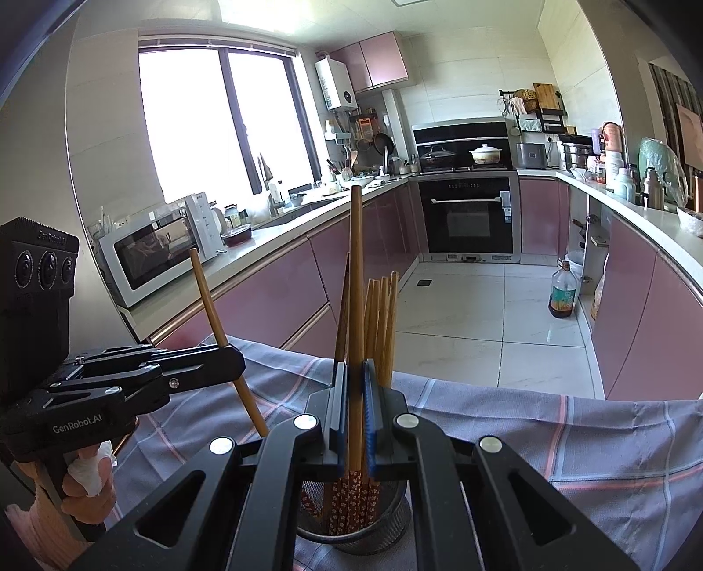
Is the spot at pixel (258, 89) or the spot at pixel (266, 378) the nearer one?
The spot at pixel (266, 378)

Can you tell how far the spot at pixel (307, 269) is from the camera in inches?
Approx. 41.7 inches

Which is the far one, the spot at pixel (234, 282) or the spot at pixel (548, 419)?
The spot at pixel (234, 282)

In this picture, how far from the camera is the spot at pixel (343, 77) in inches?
Approx. 71.5 inches

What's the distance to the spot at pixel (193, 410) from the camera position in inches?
Approx. 13.5 inches

